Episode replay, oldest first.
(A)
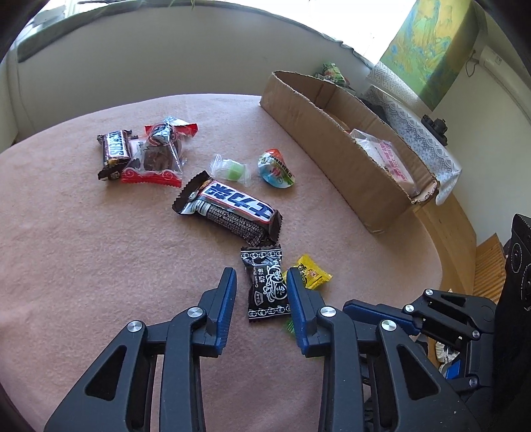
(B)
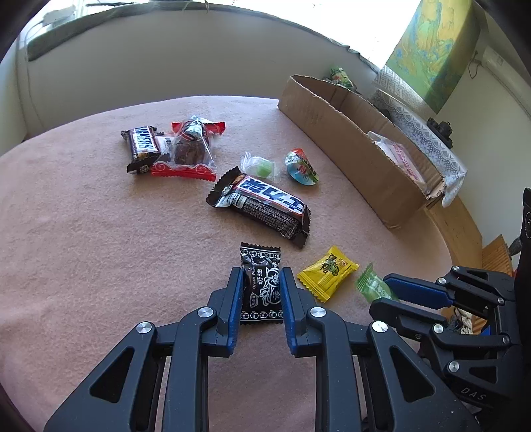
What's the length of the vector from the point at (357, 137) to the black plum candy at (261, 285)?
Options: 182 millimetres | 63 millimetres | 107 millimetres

182 millimetres

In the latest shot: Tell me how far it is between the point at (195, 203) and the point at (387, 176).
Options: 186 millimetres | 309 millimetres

186 millimetres

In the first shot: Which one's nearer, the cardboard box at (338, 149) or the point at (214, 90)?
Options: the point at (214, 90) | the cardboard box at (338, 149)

the cardboard box at (338, 149)

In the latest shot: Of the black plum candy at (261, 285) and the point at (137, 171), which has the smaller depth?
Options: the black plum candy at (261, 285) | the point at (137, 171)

the black plum candy at (261, 285)

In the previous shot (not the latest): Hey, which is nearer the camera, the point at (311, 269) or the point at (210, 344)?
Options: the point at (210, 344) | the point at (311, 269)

the point at (210, 344)

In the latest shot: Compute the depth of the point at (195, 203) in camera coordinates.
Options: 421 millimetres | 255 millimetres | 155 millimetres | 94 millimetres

155 millimetres

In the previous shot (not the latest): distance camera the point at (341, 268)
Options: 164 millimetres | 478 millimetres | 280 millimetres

164 millimetres

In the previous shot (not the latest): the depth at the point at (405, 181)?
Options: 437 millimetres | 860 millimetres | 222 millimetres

222 millimetres

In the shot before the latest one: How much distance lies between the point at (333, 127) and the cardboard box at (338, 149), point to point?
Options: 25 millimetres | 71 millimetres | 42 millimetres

25 millimetres

